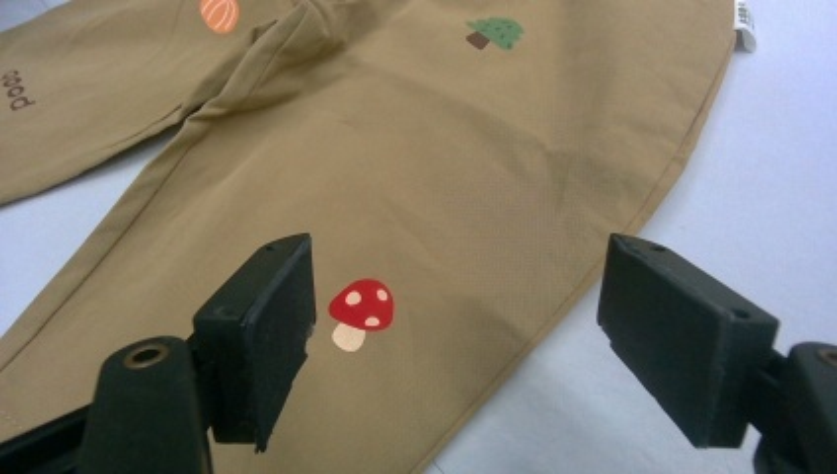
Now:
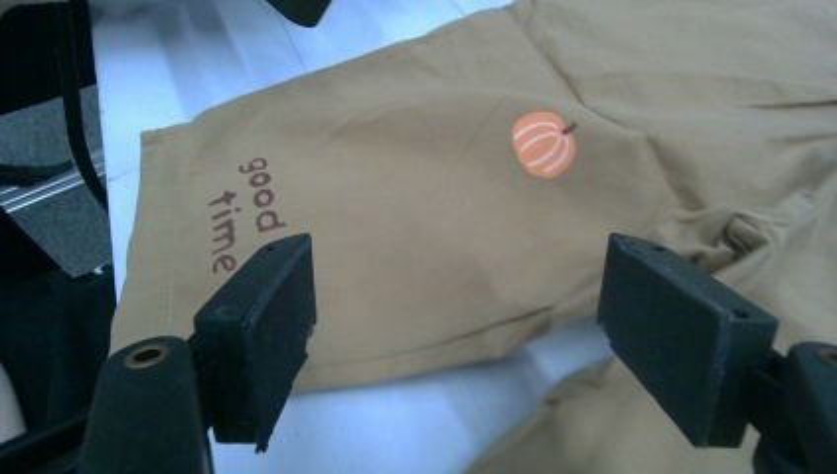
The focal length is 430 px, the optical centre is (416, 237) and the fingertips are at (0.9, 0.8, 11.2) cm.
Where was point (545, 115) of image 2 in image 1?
out of view
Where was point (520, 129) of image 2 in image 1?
[204, 4]
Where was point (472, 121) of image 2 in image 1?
[172, 8]
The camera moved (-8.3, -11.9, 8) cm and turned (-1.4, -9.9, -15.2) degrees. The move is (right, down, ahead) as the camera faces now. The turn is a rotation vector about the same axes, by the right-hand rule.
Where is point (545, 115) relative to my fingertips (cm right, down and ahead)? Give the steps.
In image 1: out of view, so can't triangulate
Depth ≈ 17.6 cm
Right of the camera = (x − centre x) × depth / focal length = (545 − 416) × 17.6 / 430 = 5.3 cm
Down from the camera = (y − centre y) × depth / focal length = (115 − 237) × 17.6 / 430 = -5.0 cm
Offset = (right, down, depth) − fingertips = (5.3, -5.0, 17.6) − (0.9, 0.8, 11.2) = (4.4, -5.8, 6.4) cm
Would closing now pinch that exact spot? no
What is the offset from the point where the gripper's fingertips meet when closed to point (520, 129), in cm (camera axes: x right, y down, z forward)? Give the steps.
In image 1: (204, 4)
Lens distortion: small
Without the rotation = (204, 4) rotated by (1.4, 9.9, 15.2) degrees = (352, -33)
Shift in x = 352 − 520 = -168 px
Pixels from centre = 352 − 416 = -64 px
Depth = (focal length × move right − pixels from centre × move ahead) / shift = (430 × (-8.3) − (-64) × 8) / (-168) = (-3569 − (-512)) / (-168) = -3057 / (-168) = 18.2 cm
Right of the camera = (x − centre x) × depth / focal length = (520 − 416) × 18.2 / 430 = 4.4 cm
Down from the camera = (y − centre y) × depth / focal length = (129 − 237) × 18.2 / 430 = -4.6 cm
Offset = (right, down, depth) − fingertips = (4.4, -4.6, 18.2) − (0.9, 0.8, 11.2) = (3.5, -5.4, 7.0) cm
Would closing now pinch that exact spot? no
